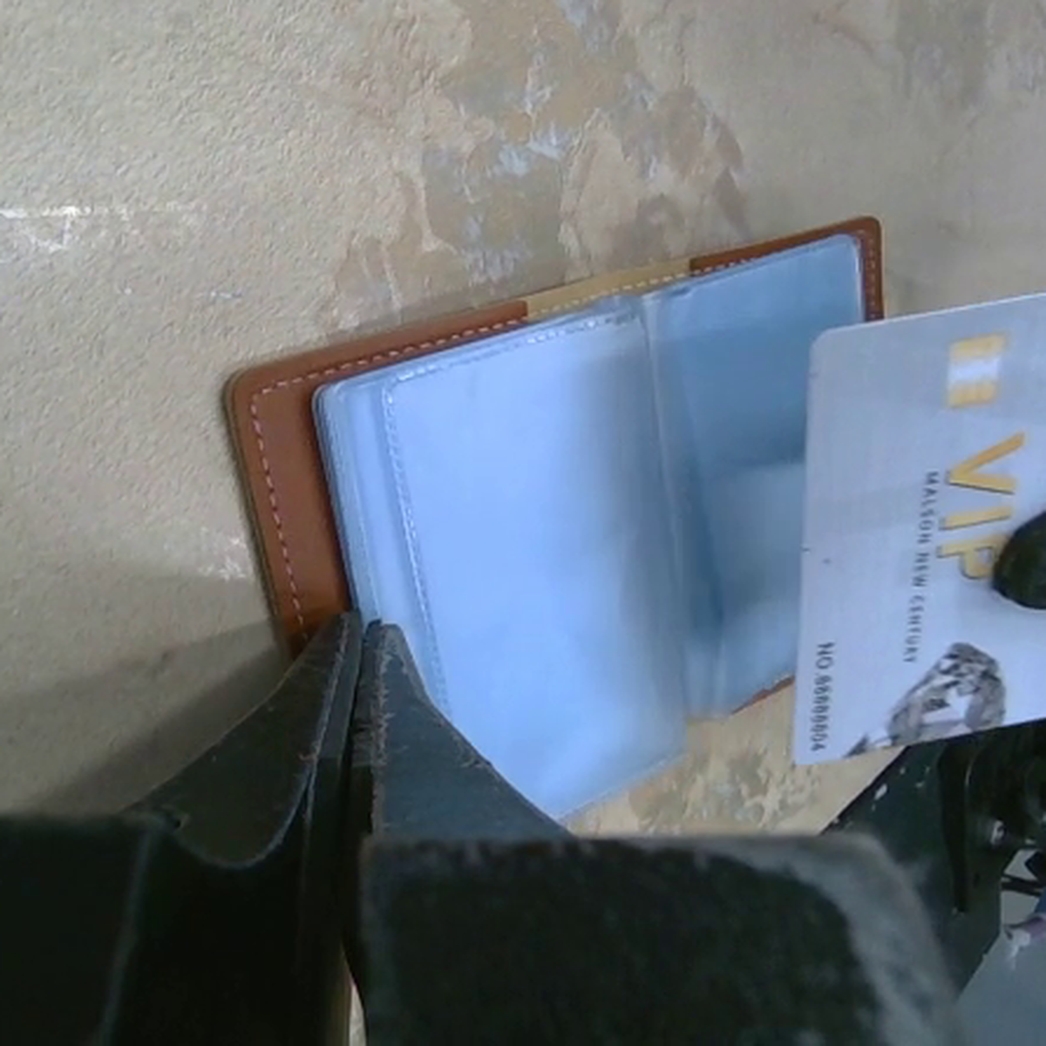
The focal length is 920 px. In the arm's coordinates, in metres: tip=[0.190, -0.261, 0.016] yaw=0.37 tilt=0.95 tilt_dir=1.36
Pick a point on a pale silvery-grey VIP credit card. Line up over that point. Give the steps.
Pale silvery-grey VIP credit card: at (955, 423)
Going straight down, the gripper lands at: (335, 633)
Error right in the picture ~ 0.074 m
Error up in the picture ~ 0.036 m
Picture right, in the arm's axes = (cos(yaw), sin(yaw)) = (cos(0.37), sin(0.37)) = (0.932, 0.362)
Picture up, in the arm's axes = (-sin(yaw), cos(yaw)) = (-0.362, 0.932)
Move = error right * picture right + error up * picture up = 0.074 * (0.932, 0.362) + 0.036 * (-0.362, 0.932) = (0.056, 0.060) m
Target = tip + move = (0.190, -0.261) + (0.056, 0.060) = (0.246, -0.201) m
Length of the move = sqrt(0.056**2 + 0.060**2) = 0.082 m
Lined up already (within 0.02 m)? 0.082 >= 0.02, so no
